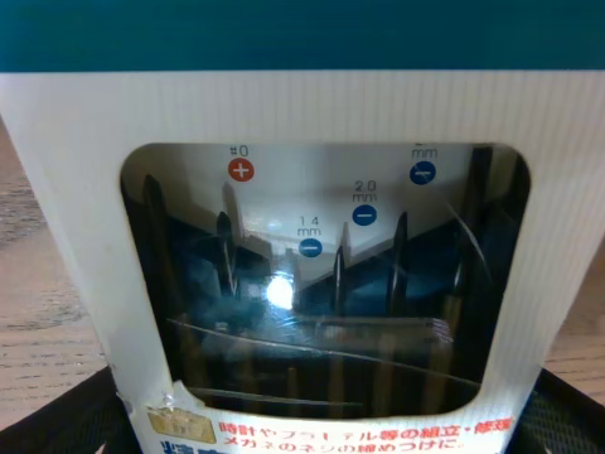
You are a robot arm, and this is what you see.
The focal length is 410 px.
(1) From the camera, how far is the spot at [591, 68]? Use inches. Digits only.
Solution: 1.6
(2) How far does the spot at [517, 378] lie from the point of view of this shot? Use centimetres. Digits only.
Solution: 6.2
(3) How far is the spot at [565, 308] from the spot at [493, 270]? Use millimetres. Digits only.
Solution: 11
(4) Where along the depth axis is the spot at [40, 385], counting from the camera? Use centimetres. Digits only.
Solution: 10.7
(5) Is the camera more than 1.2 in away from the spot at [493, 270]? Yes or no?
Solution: Yes.
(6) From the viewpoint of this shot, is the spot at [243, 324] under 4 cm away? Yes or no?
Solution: No.
